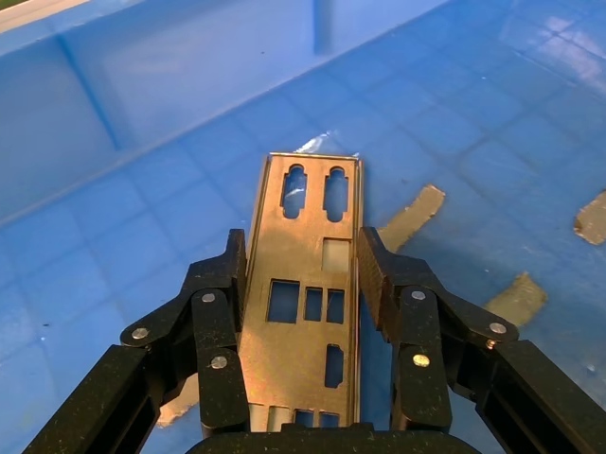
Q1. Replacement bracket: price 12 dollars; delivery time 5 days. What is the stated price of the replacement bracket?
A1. The replacement bracket costs 12 dollars.

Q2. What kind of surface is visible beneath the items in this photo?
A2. The floor of a blue bin

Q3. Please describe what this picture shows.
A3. The picture shows a black two-fingered gripper with a thin, gold-toned metal plate with cut-out openings between its fingers, inside a blue bin with pieces of tape on its floor.

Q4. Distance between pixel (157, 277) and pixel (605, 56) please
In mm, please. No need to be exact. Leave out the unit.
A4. 299

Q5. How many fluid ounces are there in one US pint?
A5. 16 US fluid ounces

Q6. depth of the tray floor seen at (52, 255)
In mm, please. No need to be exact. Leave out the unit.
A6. 196

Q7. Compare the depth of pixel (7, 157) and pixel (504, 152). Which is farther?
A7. pixel (504, 152)

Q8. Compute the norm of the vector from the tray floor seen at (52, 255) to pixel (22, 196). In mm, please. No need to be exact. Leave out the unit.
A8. 40

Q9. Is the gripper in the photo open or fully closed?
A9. The gripper is partly open, with an object between its fingers.

